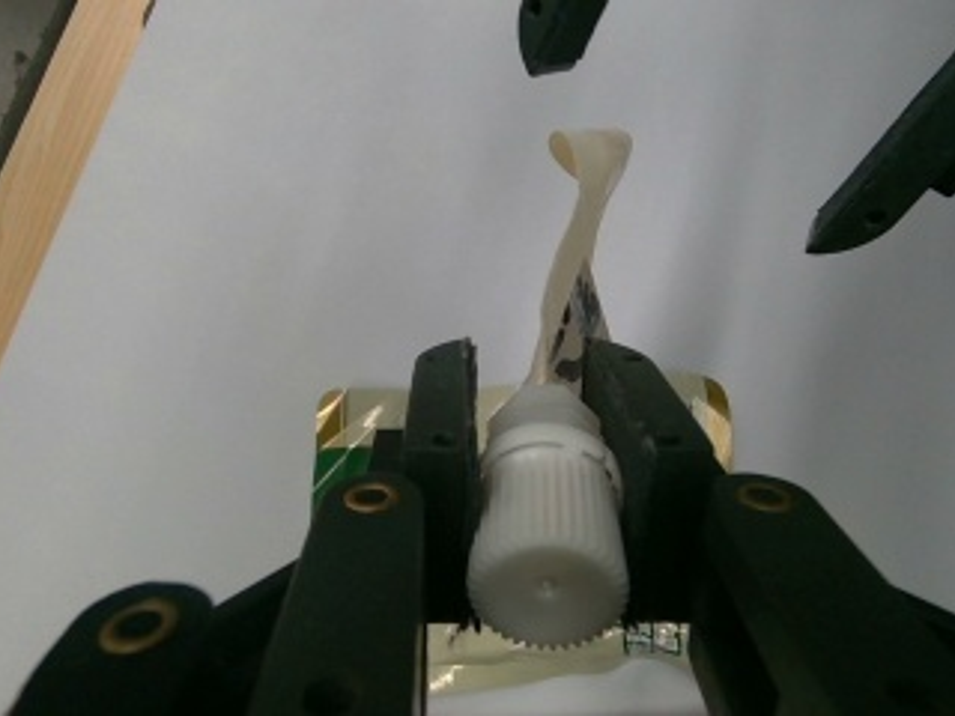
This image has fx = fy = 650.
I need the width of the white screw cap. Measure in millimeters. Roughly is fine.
16 mm

